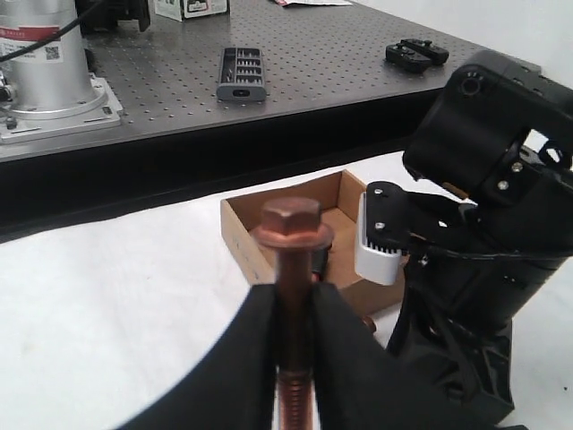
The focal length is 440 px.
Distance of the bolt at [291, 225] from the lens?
10.2 cm or so.

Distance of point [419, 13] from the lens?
102.8 cm or so.

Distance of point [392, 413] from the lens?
6.2 cm or so.

